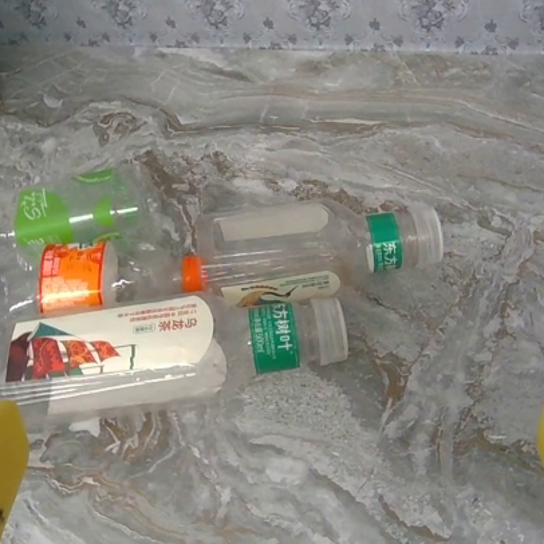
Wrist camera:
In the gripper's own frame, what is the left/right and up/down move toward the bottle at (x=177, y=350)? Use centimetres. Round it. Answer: Go 6 centimetres to the left and 12 centimetres down.
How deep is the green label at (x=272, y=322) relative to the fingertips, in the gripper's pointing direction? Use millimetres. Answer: The green label at (x=272, y=322) is 187 millimetres ahead.
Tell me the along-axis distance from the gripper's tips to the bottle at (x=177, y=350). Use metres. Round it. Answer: About 0.17 metres.
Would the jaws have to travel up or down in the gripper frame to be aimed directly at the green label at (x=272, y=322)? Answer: Move down.
